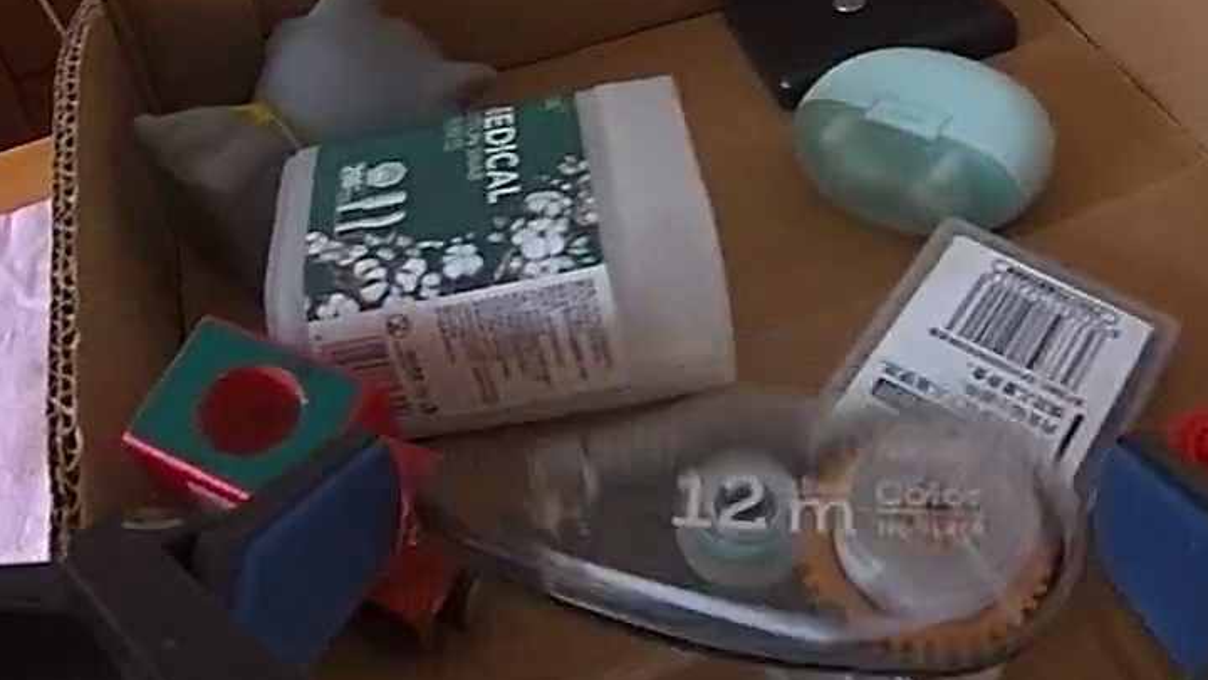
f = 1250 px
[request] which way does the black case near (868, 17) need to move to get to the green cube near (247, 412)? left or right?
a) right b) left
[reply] b) left
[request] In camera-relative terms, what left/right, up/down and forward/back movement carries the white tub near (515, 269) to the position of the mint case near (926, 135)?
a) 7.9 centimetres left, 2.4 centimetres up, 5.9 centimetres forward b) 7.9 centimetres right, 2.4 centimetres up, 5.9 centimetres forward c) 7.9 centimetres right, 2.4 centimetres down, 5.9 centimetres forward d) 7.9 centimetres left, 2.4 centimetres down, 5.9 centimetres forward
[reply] b) 7.9 centimetres right, 2.4 centimetres up, 5.9 centimetres forward
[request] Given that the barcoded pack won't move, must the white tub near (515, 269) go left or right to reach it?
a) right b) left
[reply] a) right
